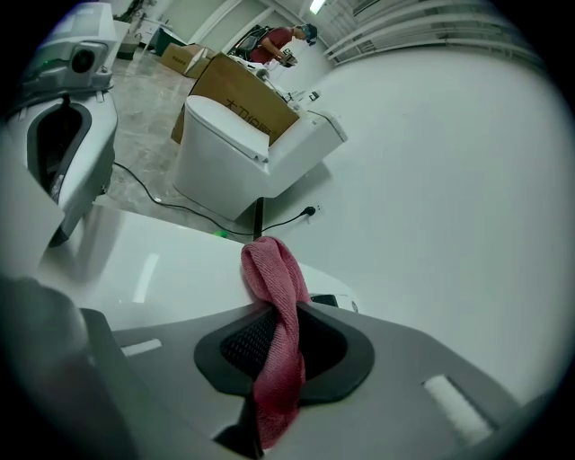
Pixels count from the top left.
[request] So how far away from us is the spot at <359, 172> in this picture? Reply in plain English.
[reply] From the viewpoint of this photo, the spot at <359, 172> is 19.2 in away.
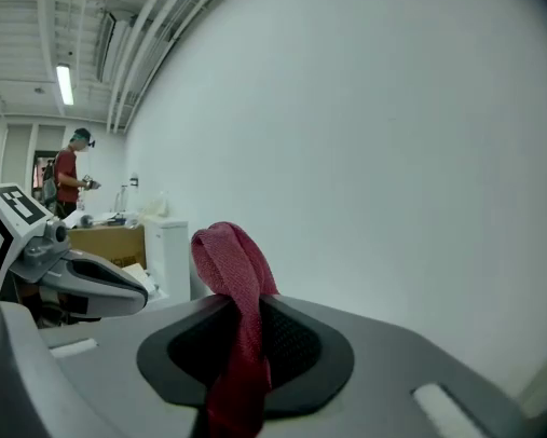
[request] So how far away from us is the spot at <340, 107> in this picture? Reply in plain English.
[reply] From the viewpoint of this photo, the spot at <340, 107> is 15.6 in away.
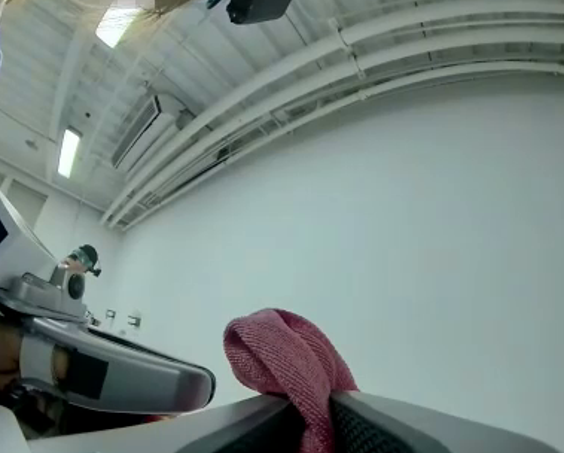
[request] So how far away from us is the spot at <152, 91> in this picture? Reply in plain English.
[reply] From the viewpoint of this photo, the spot at <152, 91> is 74.6 in away.
